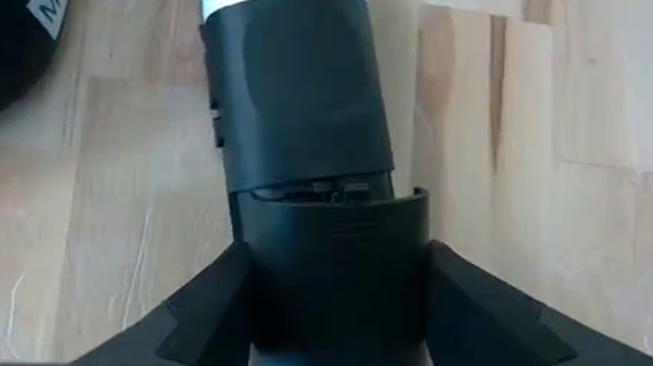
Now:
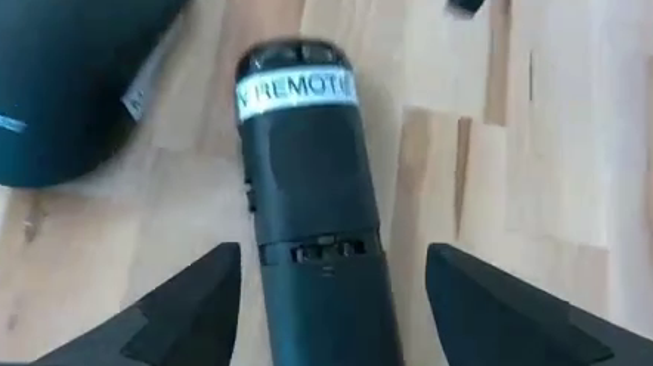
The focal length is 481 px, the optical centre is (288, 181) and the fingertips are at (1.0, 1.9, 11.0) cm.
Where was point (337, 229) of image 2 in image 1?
[336, 172]
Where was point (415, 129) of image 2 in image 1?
[436, 31]
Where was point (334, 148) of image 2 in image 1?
[331, 54]
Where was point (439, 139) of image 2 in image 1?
[467, 44]
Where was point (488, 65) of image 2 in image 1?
out of view
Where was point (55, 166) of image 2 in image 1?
out of view
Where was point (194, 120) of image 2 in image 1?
[139, 34]
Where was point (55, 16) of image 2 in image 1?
out of view
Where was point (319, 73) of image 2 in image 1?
out of view
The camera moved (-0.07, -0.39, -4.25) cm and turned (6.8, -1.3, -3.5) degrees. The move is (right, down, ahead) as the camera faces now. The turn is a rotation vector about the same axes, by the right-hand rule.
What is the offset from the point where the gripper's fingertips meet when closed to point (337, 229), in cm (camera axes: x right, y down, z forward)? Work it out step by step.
Match in image 1: (336, 172)
Lens distortion: small
Corrected for the turn = (336, 172) rotated by (-6.8, 1.3, 3.5) degrees = (346, 233)
Shift in x = 346 - 337 = 9 px, too small to triangulate
Estimated depth ≈ 14.9 cm
Right of the camera = (x - centre x) × depth / focal length = (337 - 288) × 14.9 / 481 = 1.5 cm
Down from the camera = (y - centre y) × depth / focal length = (229 - 181) × 14.9 / 481 = 1.5 cm
From the fingertips = (right, down, depth) - fingertips = (1.5, 1.5, 14.9) - (1.0, 1.9, 11.0) = (0.5, -0.4, 3.9) cm
Between the fingers? no
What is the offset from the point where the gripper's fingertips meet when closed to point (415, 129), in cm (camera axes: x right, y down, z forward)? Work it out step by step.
Match in image 1: (436, 31)
Lens distortion: small
Corrected for the turn = (436, 31) rotated by (-6.8, 1.3, 3.5) degrees = (451, 100)
Shift in x = 451 - 415 = 36 px
Pixels from centre = 451 - 288 = 163 px
Depth = (focal length × move right - pixels from centre × move ahead) / shift = (481 × (-0.07) - 163 × (-4.25)) / 36 = (-33.67 - (-692.75)) / 36 = 659.08 / 36 = 18.3 cm
Right of the camera = (x - centre x) × depth / focal length = (415 - 288) × 18.3 / 481 = 4.8 cm
Down from the camera = (y - centre y) × depth / focal length = (129 - 181) × 18.3 / 481 = -2.0 cm
From the fingertips = (right, down, depth) - fingertips = (4.8, -2.0, 18.3) - (1.0, 1.9, 11.0) = (3.8, -3.9, 7.3) cm
Between the fingers? no
